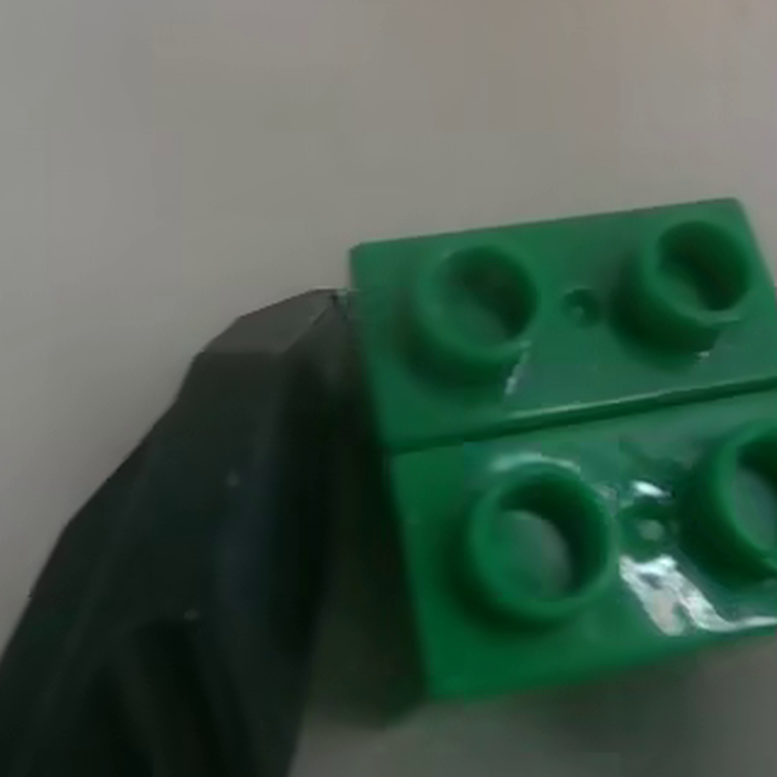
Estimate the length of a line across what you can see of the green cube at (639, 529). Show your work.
True span ≈ 1.9 cm
Edge pixels: (620, 419), (662, 656)
Apparent span = sqrt((662 - 620)^2 + (656 - 419)^2) = 241 px
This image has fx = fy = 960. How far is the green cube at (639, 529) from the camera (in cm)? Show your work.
Depth = focal length * true span / apparent span = 960 * 1.9 / 241 = 7.6 cm
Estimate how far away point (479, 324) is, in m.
0.086
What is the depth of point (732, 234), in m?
0.087
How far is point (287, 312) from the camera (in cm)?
9.3
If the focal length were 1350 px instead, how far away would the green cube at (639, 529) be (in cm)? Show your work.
Depth = focal length * true span / apparent span = 1350 * 1.9 / 241 = 10.6 cm
